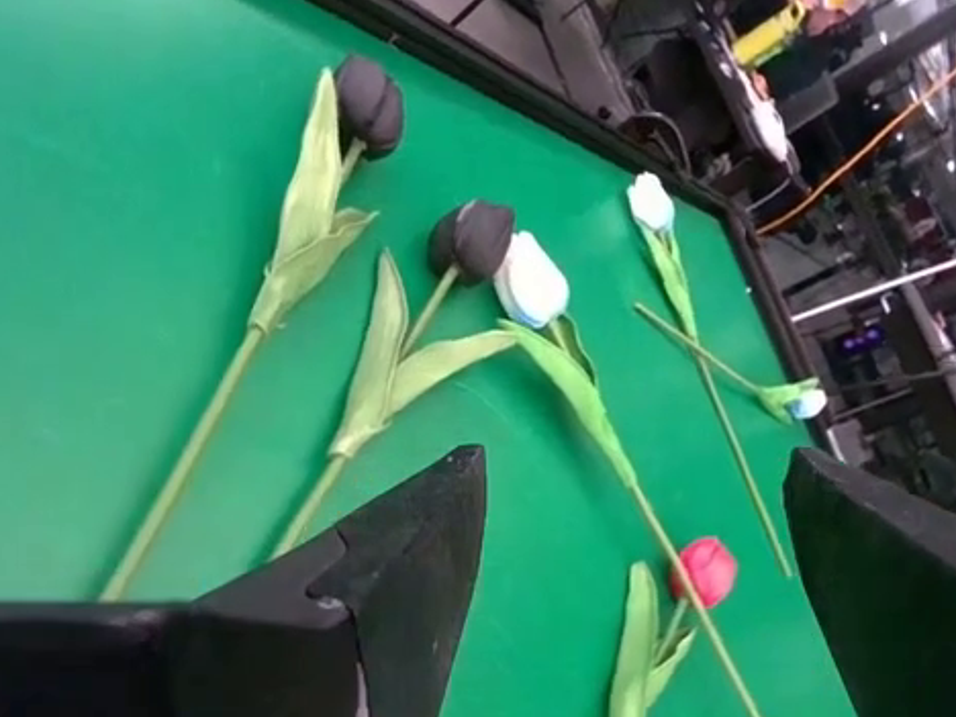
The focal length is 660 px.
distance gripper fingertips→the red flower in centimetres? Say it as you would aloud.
twenty-seven centimetres
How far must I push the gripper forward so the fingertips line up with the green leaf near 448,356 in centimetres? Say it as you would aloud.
fifteen centimetres
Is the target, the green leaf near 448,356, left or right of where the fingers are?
left
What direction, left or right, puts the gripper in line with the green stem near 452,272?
left
